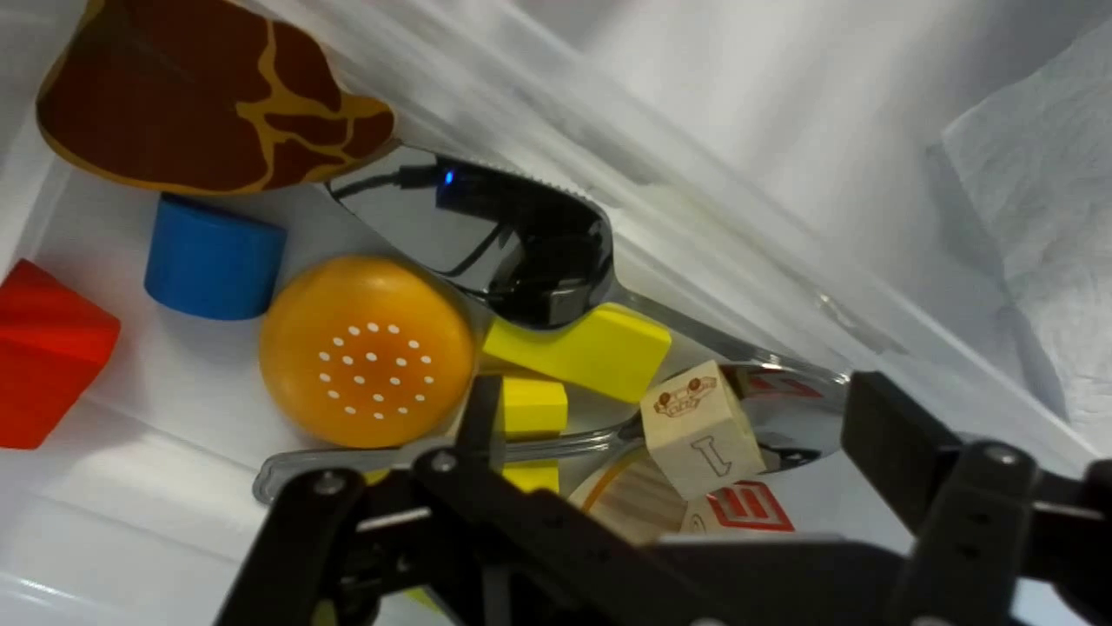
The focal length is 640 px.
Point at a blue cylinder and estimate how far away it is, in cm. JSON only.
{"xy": [213, 262], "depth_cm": 19.3}
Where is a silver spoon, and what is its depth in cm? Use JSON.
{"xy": [799, 421], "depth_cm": 25.1}
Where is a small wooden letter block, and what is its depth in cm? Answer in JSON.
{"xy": [699, 439], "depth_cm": 21.6}
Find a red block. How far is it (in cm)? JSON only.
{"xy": [52, 348], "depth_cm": 18.1}
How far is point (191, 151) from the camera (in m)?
0.180
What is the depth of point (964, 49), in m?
0.218
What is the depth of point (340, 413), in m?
0.214
